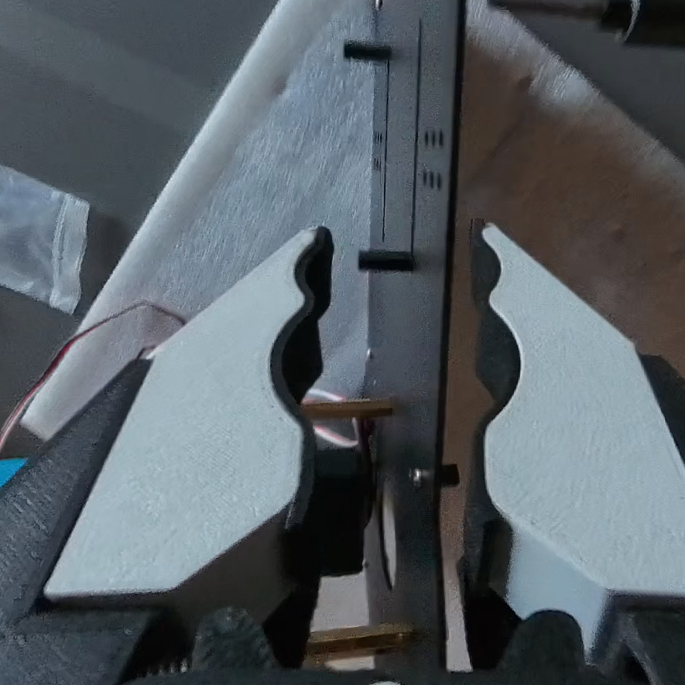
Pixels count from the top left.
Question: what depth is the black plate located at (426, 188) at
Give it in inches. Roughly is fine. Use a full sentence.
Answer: Looking through the camera, the black plate located at (426, 188) is about 6 inches away.

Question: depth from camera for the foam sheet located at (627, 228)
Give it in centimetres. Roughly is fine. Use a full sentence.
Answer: The foam sheet located at (627, 228) has a depth from the camera of 24 centimetres.

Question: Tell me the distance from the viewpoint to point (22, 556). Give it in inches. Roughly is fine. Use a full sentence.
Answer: The distance from the camera to point (22, 556) is 3 inches.

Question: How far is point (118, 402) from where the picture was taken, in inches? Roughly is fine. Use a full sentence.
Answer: The depth of point (118, 402) is 4 inches.

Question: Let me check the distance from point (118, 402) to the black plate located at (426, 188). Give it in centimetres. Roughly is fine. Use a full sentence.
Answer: Point (118, 402) and the black plate located at (426, 188) are 9 centimetres apart.

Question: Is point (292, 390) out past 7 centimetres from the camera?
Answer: yes

